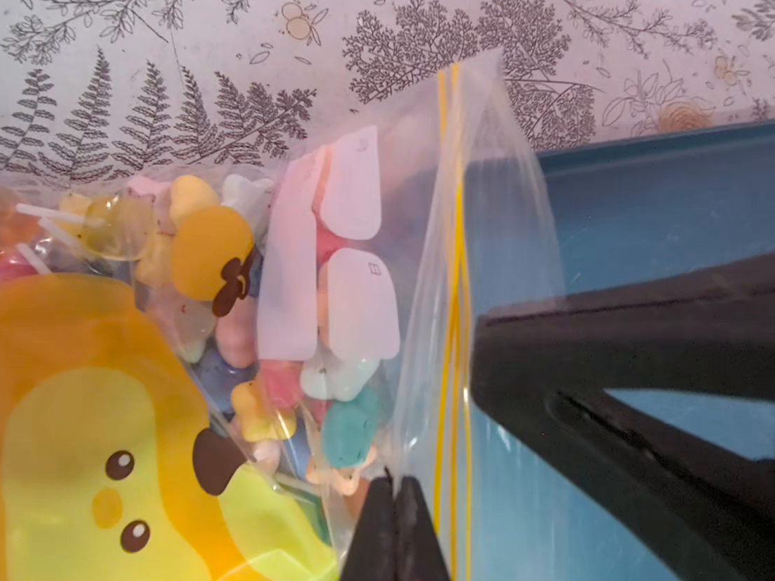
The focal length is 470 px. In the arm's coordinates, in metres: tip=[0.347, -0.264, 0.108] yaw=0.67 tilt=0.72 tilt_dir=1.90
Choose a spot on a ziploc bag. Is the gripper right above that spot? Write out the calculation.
Ziploc bag: at (127, 525)
Spot straight below the gripper: (330, 415)
Error right in the image ~ -0.060 m
Error up in the image ~ -0.018 m
Image right, in the arm's axes = (cos(yaw), sin(yaw)) = (cos(0.67), sin(0.67)) = (0.784, 0.621)
Image up, in the arm's axes = (-sin(yaw), cos(yaw)) = (-0.621, 0.784)
Move = error right * image right + error up * image up = -0.060 * (0.784, 0.621) + (-0.018) * (-0.621, 0.784) = (-0.036, -0.051) m
Target = tip + move = (0.347, -0.264) + (-0.036, -0.051) = (0.311, -0.315) m
Length of the move = sqrt((-0.036)**2 + (-0.051)**2) = 0.062 m
Lined up (within 0.02 m)? 0.062 >= 0.02, so no
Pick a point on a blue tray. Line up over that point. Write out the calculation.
Blue tray: at (680, 203)
Spot straight below the gripper: (330, 415)
Error right in the image ~ 0.175 m
Error up in the image ~ 0.089 m
Image right, in the arm's axes = (cos(yaw), sin(yaw)) = (cos(0.67), sin(0.67)) = (0.784, 0.621)
Image up, in the arm's axes = (-sin(yaw), cos(yaw)) = (-0.621, 0.784)
Move = error right * image right + error up * image up = 0.175 * (0.784, 0.621) + 0.089 * (-0.621, 0.784) = (0.082, 0.178) m
Target = tip + move = (0.347, -0.264) + (0.082, 0.178) = (0.429, -0.086) m
Length of the move = sqrt(0.082**2 + 0.178**2) = 0.196 m
Lined up to begin with (within 0.02 m)? 0.196 >= 0.02, so no
